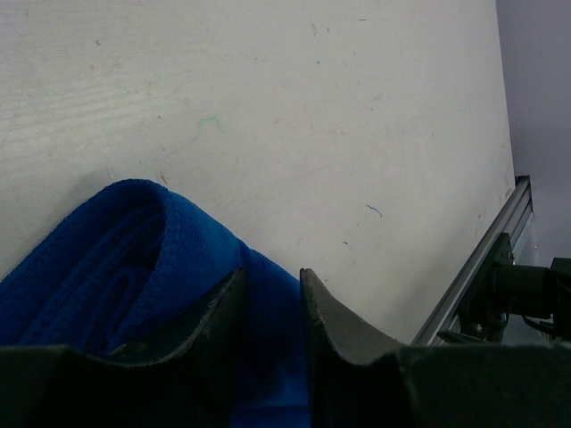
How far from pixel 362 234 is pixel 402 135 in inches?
4.19

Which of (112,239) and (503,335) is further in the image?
(503,335)

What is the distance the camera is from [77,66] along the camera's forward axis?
0.416 ft

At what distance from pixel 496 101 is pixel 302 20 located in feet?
1.42

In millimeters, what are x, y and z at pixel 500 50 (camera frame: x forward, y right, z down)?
(533, 324, -258)

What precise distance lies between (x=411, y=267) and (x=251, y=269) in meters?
0.21

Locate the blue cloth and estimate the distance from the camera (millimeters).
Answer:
(134,259), 133 millimeters

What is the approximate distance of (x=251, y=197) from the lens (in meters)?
0.18

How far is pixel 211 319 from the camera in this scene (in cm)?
9.1

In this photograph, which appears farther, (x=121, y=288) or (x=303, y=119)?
(x=303, y=119)

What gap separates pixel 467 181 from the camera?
16.70 inches

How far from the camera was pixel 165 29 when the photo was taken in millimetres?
151

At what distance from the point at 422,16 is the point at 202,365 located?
1.239ft

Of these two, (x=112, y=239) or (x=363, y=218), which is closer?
(x=112, y=239)

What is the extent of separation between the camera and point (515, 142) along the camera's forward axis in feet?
2.04

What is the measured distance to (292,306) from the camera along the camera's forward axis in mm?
155

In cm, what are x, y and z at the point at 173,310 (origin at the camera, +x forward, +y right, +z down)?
(10.9, -3.7, 3.0)

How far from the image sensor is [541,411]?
0.099ft
